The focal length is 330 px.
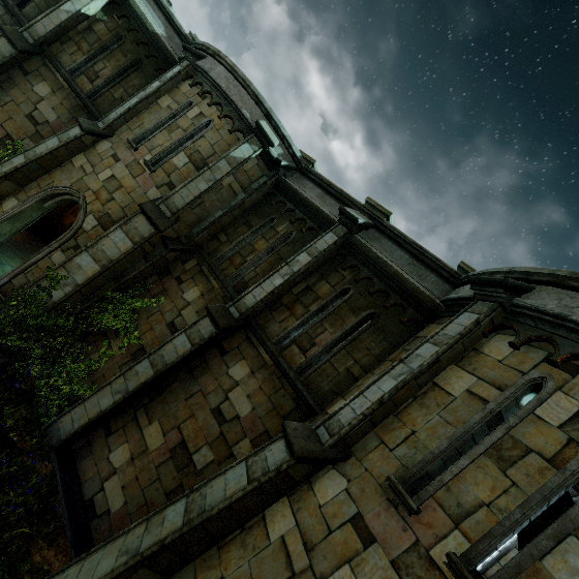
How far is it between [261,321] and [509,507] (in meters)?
6.36

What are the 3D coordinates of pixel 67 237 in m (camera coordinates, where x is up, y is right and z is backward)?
(1.59, -6.82, -9.87)

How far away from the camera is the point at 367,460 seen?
5.07m

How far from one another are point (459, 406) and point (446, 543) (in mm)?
1792

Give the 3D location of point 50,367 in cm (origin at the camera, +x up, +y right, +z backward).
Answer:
(-222, -679, -897)

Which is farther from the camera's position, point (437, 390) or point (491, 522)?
point (437, 390)

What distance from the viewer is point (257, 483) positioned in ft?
16.4

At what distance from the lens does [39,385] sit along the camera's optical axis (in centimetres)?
826

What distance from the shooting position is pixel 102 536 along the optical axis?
6.80 m

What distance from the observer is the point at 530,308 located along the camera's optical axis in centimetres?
537

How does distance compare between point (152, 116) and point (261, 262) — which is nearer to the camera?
point (261, 262)

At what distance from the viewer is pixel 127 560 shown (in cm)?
479

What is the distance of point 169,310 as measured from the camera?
982 cm

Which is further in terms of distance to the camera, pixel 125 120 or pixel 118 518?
pixel 125 120

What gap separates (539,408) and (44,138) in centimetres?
1613

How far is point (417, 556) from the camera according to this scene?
3.87 meters

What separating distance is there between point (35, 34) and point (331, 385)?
15.4 m

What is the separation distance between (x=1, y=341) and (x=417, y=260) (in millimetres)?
11159

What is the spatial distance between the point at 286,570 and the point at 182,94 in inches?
510

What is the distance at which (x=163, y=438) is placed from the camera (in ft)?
25.3

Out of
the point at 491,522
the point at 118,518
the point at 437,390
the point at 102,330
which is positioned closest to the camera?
the point at 491,522

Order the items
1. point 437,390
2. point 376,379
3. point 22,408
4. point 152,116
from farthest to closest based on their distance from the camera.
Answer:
1. point 152,116
2. point 22,408
3. point 376,379
4. point 437,390

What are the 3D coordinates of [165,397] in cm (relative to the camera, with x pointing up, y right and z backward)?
(-280, -320, -830)
